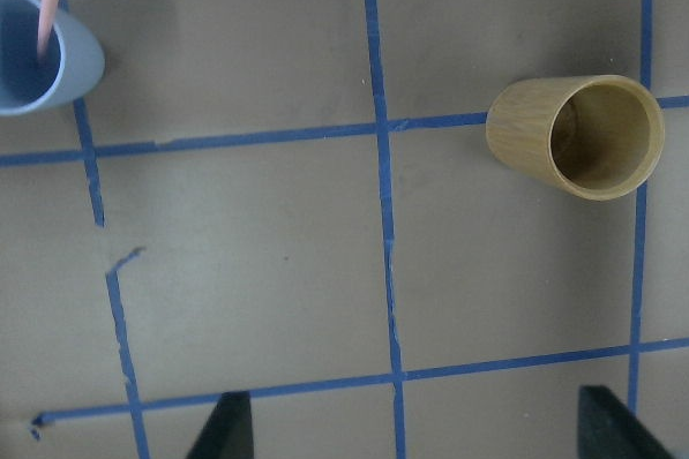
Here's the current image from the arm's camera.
> What is the forward (approach-axis) distance from the jaw tips to the cup at (585, 134)? (Unit: centimetres)
29.4
> Sideways adjustment for the cup at (585, 134)? (Unit: centimetres) Positive means right.
+16.3
> To point directly at the cup at (585, 134), which way does the arm need to shift in the wrist camera view, upward or downward?
up
